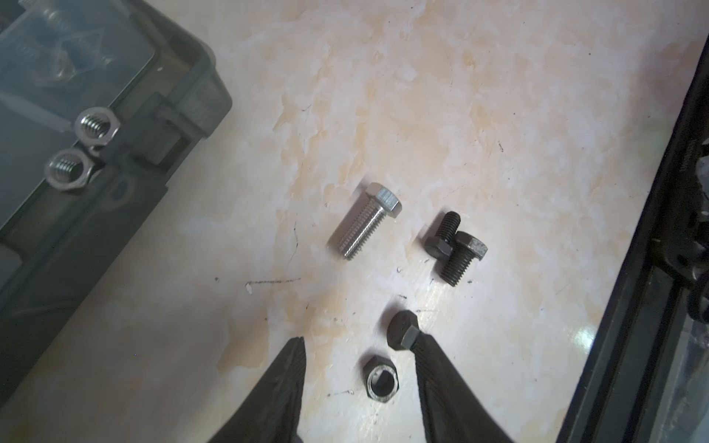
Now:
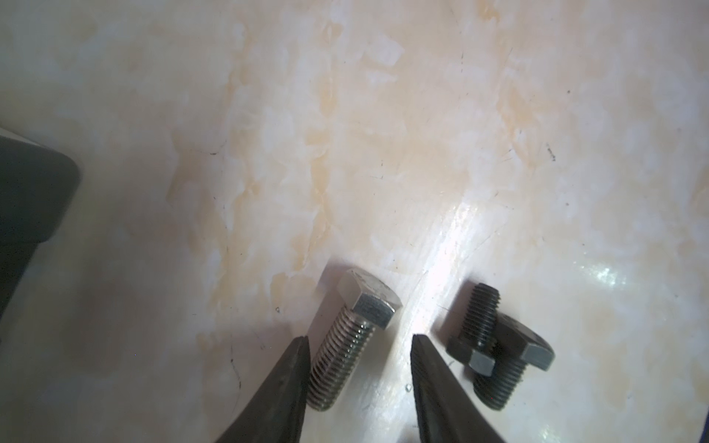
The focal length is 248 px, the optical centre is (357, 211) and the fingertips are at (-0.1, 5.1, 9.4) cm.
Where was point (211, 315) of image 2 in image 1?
[287, 200]
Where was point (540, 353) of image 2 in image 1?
[478, 244]
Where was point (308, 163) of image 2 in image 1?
[355, 125]
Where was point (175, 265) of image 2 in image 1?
[271, 167]
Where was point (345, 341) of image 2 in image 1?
[367, 219]
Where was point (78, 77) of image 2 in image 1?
[237, 57]
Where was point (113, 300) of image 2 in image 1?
[233, 180]
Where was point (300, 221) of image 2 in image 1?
[346, 157]
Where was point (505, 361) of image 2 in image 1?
[460, 253]
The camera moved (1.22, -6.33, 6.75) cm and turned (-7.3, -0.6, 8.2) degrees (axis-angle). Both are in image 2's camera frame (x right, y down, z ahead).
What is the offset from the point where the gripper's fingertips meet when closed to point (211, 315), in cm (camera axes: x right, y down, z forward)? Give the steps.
Same point in image 1: (287, 200)
Lens distortion: small
Corrected for the turn = (287, 200) rotated by (7.3, 0.6, -8.2) degrees = (286, 178)
Parallax in y = 178 − 315 = -137 px
Pixels from centre = 178 − 211 = -33 px
Depth = (focal length × move down − pixels from centre × move ahead) / parallax = (248 × (-6.33) − (-33) × 6.75) / (-137) = (-1569.84 − (-222.75)) / (-137) = -1347.09 / (-137) = 9.8 cm
Right of the camera ≈ -5.8 cm
Down from the camera ≈ 3.9 cm
Offset = (right, down, depth) − fingertips = (-5.8, 3.9, 9.8) − (-0.1, 5.1, 9.4) = (-5.7, -1.2, 0.4) cm
Is that point where the fingertips would close? no
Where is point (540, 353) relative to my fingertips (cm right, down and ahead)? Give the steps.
Same point in image 1: (478, 244)
Lens distortion: small
Corrected for the turn = (478, 244) rotated by (7.3, 0.6, -8.2) degrees = (482, 195)
Parallax in y = 195 − 353 = -158 px
Pixels from centre = 195 − 211 = -16 px
Depth = (focal length × move down − pixels from centre × move ahead) / parallax = (248 × (-6.33) − (-16) × 6.75) / (-158) = (-1569.84 − (-108)) / (-158) = -1461.84 / (-158) = 9.3 cm
Right of the camera ≈ 6.8 cm
Down from the camera ≈ 5.0 cm
Offset = (right, down, depth) − fingertips = (6.8, 5.0, 9.3) − (-0.1, 5.1, 9.4) = (6.9, -0.1, -0.1) cm
Is that point where the fingertips would close? no
